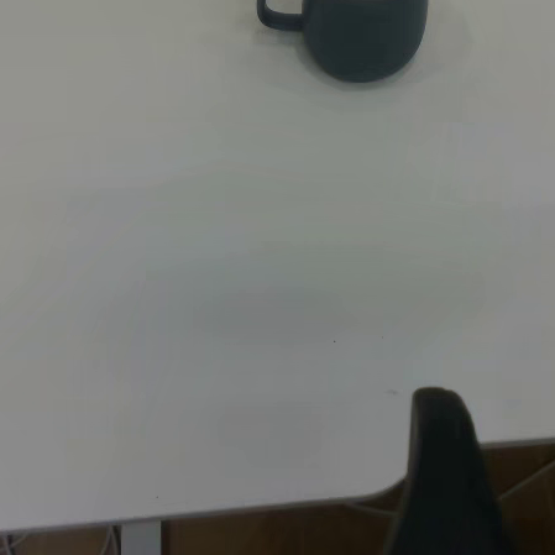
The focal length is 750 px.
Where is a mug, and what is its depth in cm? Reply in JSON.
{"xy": [362, 16], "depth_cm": 52.1}
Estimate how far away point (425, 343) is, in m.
0.494
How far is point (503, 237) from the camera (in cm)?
52.7
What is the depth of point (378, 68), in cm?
56.8
